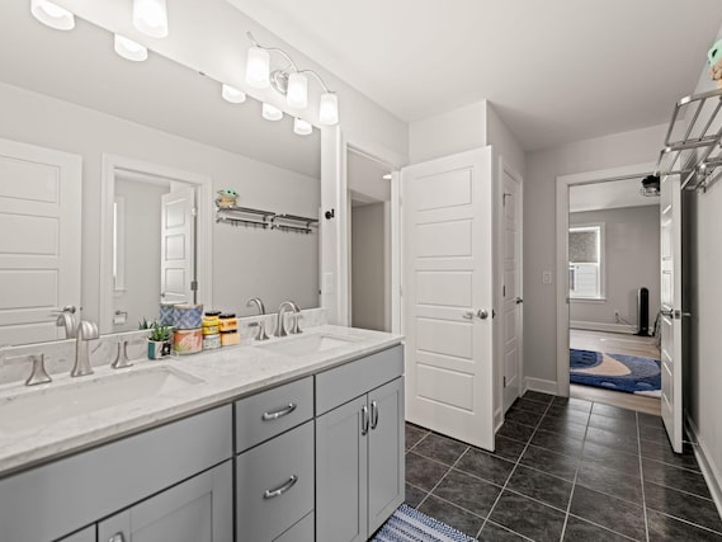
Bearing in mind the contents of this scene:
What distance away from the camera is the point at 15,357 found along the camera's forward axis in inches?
40.6

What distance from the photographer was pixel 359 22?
68.8 inches

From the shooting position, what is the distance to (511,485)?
201 cm

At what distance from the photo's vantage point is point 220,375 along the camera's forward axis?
114cm

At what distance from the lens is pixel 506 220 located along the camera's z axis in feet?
9.87

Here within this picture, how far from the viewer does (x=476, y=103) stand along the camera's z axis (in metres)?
2.57

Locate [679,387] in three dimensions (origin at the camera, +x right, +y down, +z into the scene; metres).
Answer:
(1.98, 0.73, 2.26)

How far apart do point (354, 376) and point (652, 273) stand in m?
7.15

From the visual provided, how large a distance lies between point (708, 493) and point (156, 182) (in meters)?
3.11

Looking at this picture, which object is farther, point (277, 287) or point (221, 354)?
point (277, 287)

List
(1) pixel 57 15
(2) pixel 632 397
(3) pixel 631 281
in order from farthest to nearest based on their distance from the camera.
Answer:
1. (3) pixel 631 281
2. (2) pixel 632 397
3. (1) pixel 57 15

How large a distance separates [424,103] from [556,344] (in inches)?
99.3

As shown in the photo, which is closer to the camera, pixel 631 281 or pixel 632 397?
pixel 632 397

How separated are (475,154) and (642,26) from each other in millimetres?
982

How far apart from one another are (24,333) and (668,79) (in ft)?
11.6

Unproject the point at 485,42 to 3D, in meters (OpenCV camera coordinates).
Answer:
(0.66, -1.22, 1.91)

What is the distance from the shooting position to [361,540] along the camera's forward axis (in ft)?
4.93

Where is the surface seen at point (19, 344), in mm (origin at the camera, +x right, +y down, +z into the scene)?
(-1039, 224, 1047)

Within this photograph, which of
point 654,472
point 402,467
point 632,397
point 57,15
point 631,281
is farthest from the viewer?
point 631,281

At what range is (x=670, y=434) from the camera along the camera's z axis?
2.44 metres

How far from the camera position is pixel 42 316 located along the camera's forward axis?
3.59 feet

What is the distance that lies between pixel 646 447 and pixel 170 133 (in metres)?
3.34
